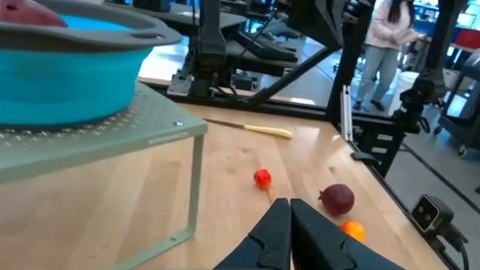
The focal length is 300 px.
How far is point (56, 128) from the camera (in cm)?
22.3
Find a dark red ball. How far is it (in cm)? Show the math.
Location: (337, 196)
Opposite edges: (324, 207), (351, 191)
Size in the image = sqrt((351 - 324)**2 + (207 - 191)**2) = 31 px
Physical size ~ 4.6 cm
Distance = focal length * physical size / size in the image = 300 * 4.6 / 31 = 44.5 cm
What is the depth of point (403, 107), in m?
0.88
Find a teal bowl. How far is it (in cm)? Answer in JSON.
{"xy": [52, 75], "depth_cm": 18.7}
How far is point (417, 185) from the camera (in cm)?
256.0
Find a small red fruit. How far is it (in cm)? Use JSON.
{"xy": [22, 11], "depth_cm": 17.0}
